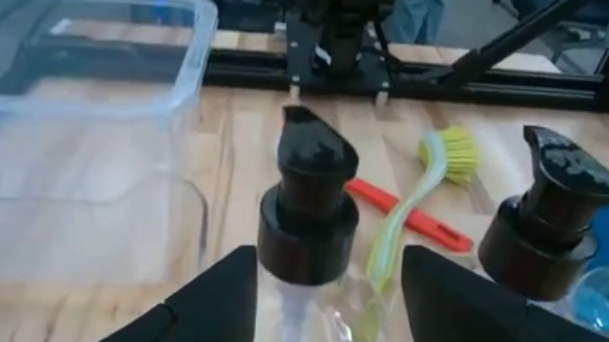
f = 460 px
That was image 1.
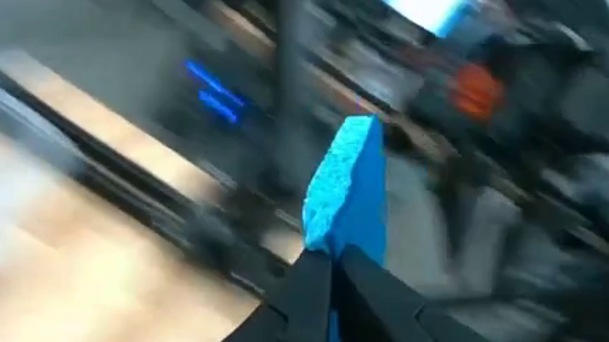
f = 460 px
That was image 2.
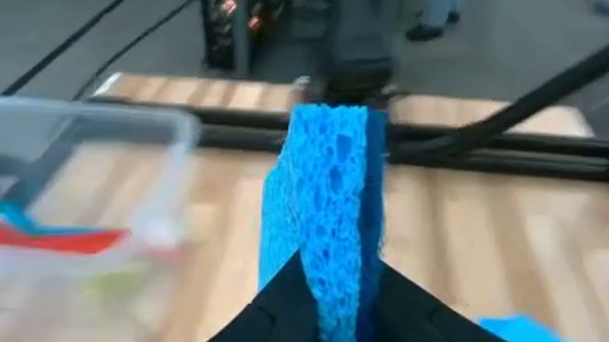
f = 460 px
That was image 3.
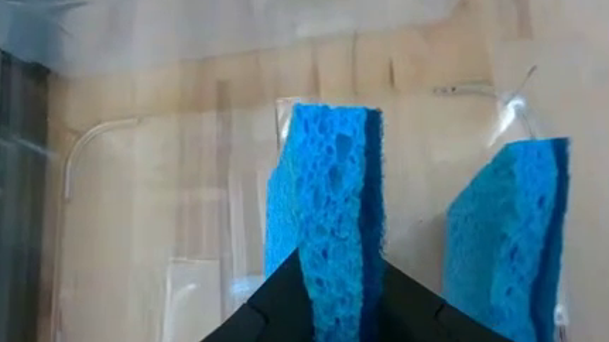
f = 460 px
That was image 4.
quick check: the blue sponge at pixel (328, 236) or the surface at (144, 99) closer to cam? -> the blue sponge at pixel (328, 236)
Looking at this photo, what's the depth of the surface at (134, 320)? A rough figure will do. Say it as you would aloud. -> two hundred seven millimetres
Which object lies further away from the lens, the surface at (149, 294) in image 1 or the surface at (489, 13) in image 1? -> the surface at (489, 13) in image 1
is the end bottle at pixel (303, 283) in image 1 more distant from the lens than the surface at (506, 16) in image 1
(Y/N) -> N
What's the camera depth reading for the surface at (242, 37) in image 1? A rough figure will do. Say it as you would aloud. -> six hundred ninety-six millimetres
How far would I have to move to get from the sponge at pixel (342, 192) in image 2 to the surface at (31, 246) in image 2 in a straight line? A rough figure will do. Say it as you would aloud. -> four hundred twenty-five millimetres
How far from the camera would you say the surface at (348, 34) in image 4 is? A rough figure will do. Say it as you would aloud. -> two hundred twenty-seven millimetres
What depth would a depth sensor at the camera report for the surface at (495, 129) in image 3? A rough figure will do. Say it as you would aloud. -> five hundred sixty-three millimetres
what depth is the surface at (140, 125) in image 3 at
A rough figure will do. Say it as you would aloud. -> four hundred twenty millimetres
